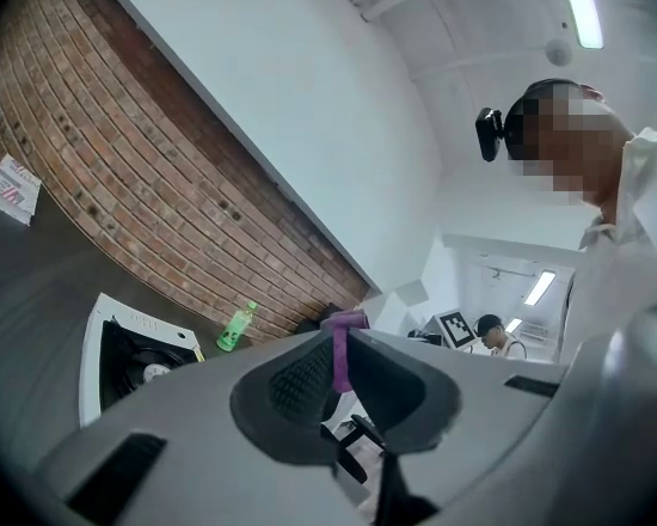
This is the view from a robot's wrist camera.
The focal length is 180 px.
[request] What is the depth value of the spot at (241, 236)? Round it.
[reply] 76 centimeters
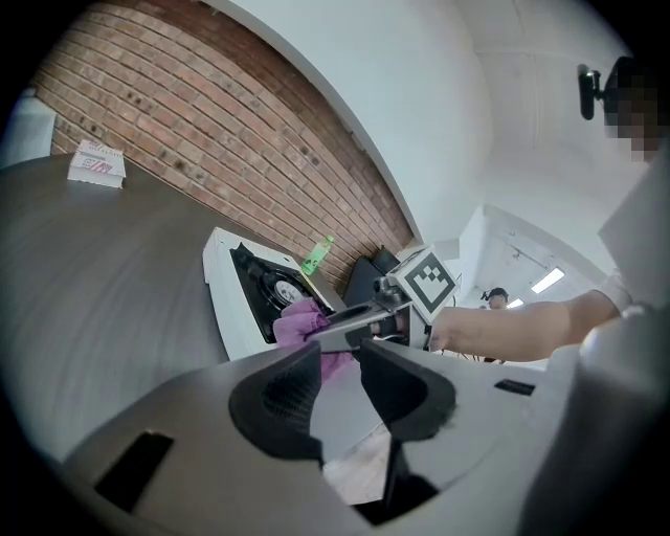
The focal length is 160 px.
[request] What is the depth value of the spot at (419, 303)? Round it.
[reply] 15 centimeters
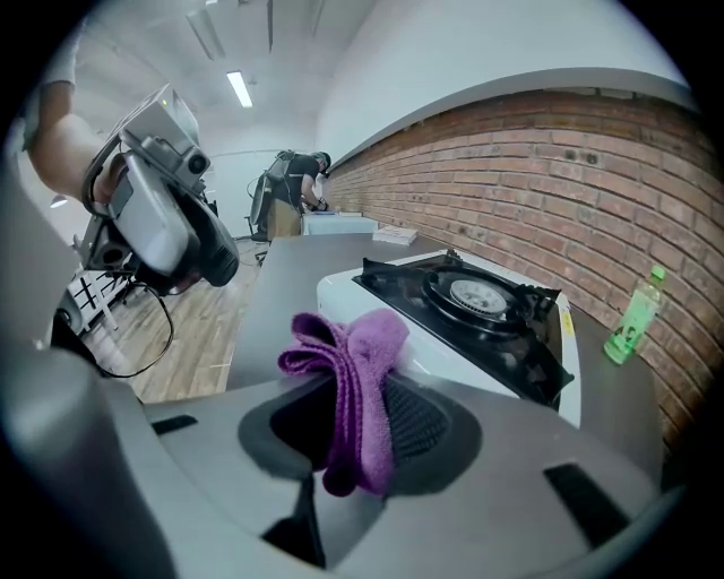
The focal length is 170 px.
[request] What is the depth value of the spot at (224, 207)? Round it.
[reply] 311 centimeters
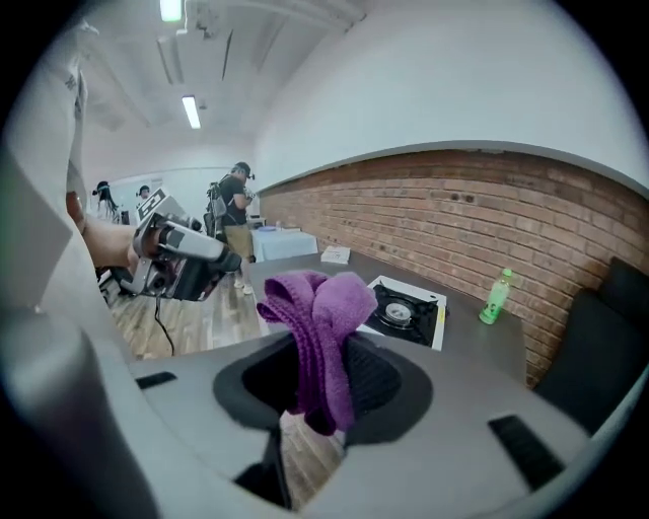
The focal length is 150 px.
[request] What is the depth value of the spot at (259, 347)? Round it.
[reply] 7 centimeters
